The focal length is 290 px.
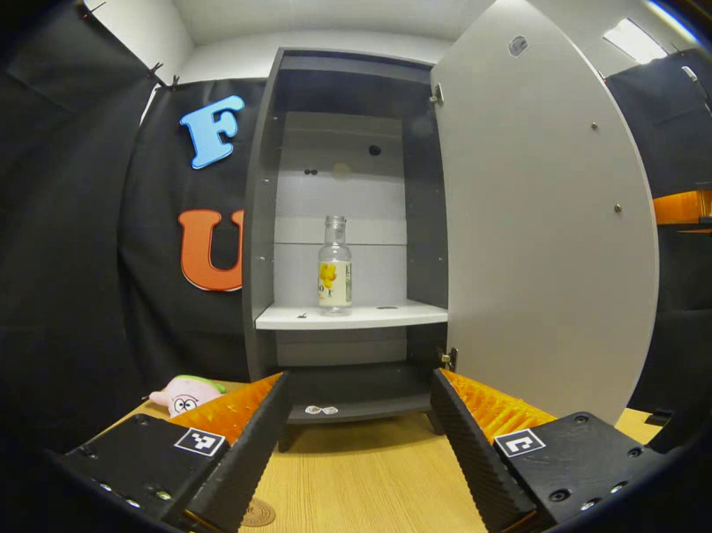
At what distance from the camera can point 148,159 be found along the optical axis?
0.752 metres

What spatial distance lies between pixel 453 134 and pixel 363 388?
59.8cm

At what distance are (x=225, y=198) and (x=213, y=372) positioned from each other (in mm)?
666

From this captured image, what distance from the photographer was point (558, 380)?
23.9cm

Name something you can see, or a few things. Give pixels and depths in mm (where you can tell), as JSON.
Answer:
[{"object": "open grey cabinet", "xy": [260, 223]}, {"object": "pale grey cabinet door", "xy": [546, 223], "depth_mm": 269}, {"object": "clear glass bottle", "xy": [336, 263]}]

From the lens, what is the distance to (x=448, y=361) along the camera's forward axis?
1.525ft

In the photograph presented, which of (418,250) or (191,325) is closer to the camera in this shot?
(418,250)

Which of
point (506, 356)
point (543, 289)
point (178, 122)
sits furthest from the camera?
point (178, 122)

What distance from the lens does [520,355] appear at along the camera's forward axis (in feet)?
1.009

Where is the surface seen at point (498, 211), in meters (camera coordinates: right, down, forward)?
(0.201, -0.086, 0.354)

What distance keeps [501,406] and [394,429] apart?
55.7 cm

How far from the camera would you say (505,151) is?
322mm

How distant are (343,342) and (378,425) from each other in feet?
0.835

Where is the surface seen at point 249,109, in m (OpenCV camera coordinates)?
(-0.421, -0.672, 0.869)

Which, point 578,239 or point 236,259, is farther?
point 236,259

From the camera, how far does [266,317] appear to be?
1.441 feet

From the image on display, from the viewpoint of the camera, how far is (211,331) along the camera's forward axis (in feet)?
2.653

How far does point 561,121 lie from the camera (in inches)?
8.41
